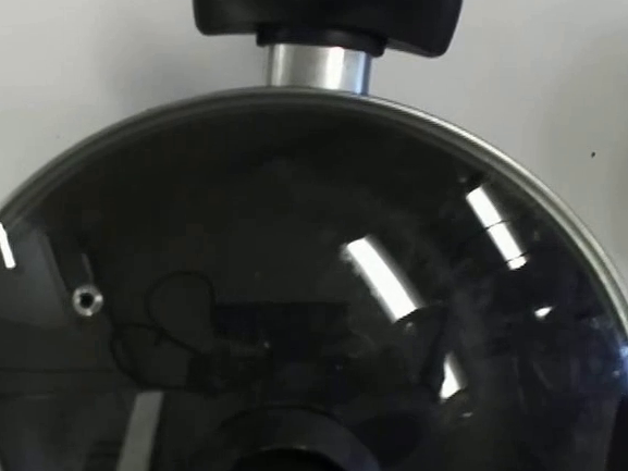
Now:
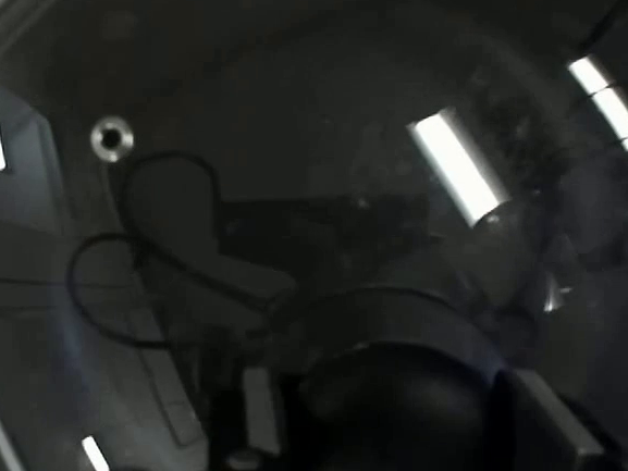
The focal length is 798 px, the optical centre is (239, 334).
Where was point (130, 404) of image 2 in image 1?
out of view
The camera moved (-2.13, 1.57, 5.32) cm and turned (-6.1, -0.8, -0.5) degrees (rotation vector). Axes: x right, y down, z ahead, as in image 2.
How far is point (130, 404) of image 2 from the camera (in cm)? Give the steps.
Match in image 1: out of view, so can't triangulate
Depth ~ 23.3 cm
